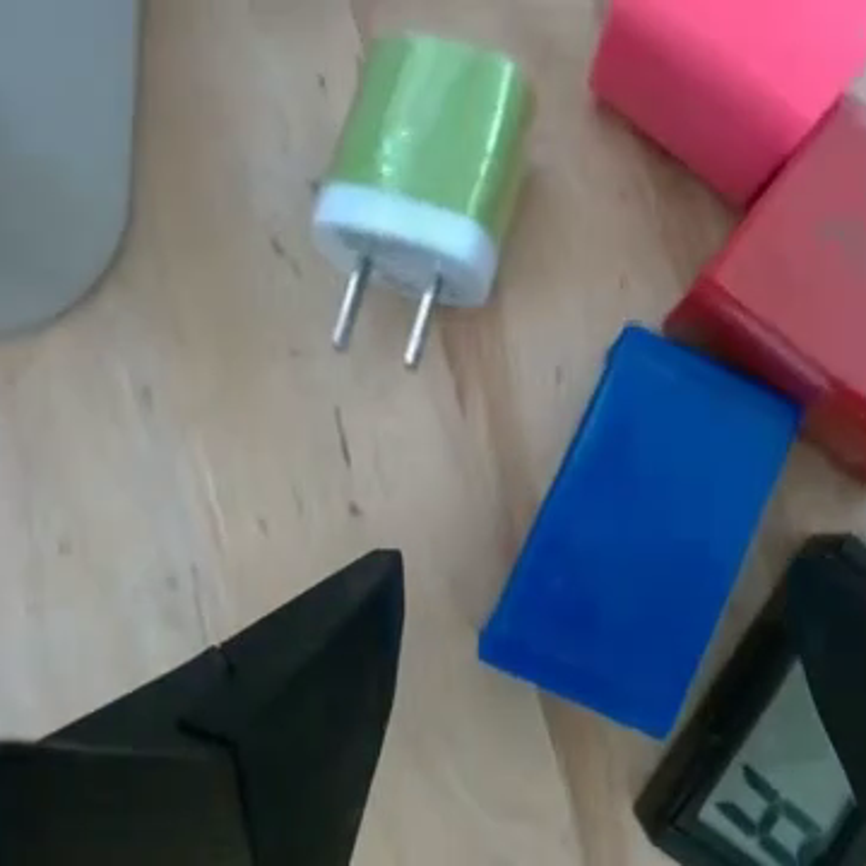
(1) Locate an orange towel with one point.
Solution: I don't see the orange towel anywhere in the frame.
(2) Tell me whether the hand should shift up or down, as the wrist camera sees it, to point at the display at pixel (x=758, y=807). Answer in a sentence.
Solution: Shift down, then it points at the display at pixel (x=758, y=807).
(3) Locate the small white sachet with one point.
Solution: This image doesn't seem to have a small white sachet in it.
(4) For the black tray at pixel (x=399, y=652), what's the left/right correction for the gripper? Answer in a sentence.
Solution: There isn't a black tray in this view.
